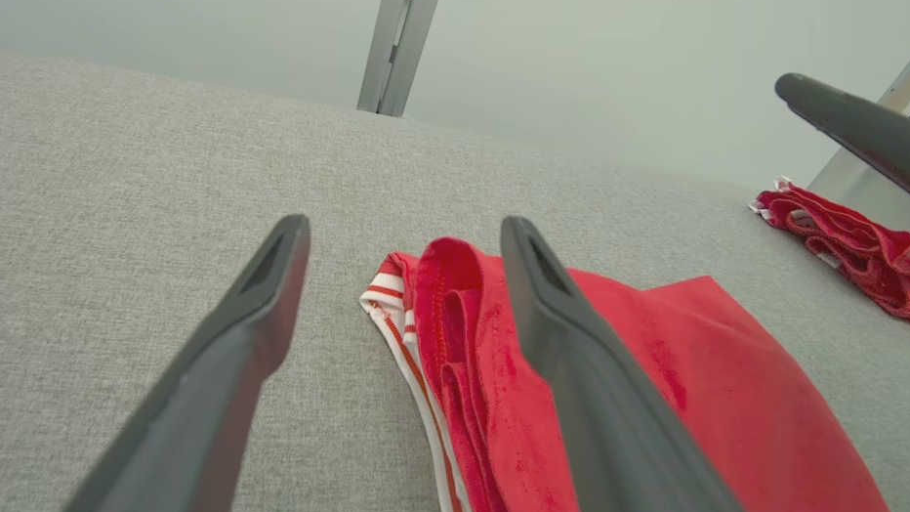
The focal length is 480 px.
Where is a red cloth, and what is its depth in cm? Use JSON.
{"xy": [874, 253], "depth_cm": 37.4}
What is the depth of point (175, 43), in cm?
64.4
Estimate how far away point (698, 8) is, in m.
0.735
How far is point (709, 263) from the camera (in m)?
0.355
